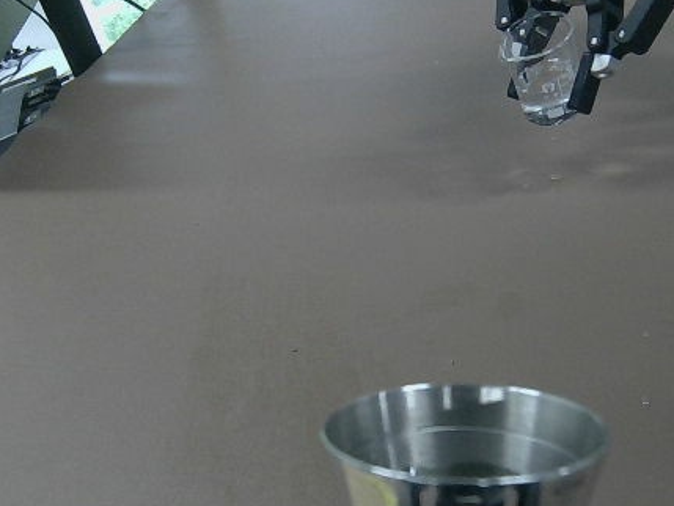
Estimate how far the point at (225, 211) lies from the point at (260, 71) in the physical scene. No need to be exact. Tell me briefly.
Roughly 26 centimetres in a straight line.
How far away from the viewer does the point at (225, 211) sit? No need to be exact. Tell me briefly.
57 centimetres, roughly.
Give me the difference in range between the point at (630, 282) and the point at (311, 489), the first being farther. No need to be exact. Tell me briefly.
Around 7 centimetres, I think.
Depth to the point at (300, 51), please. No need to be exact. Tell me briefly.
Approximately 80 centimetres.
Where along the depth axis is the point at (644, 146), counting from the camera? No need to be exact. Answer in a sentence.
It's 54 centimetres away.
Is it the point at (29, 2) or the point at (260, 71) that's closer to the camera? Answer in a sentence.
Pretty sure it's the point at (260, 71).
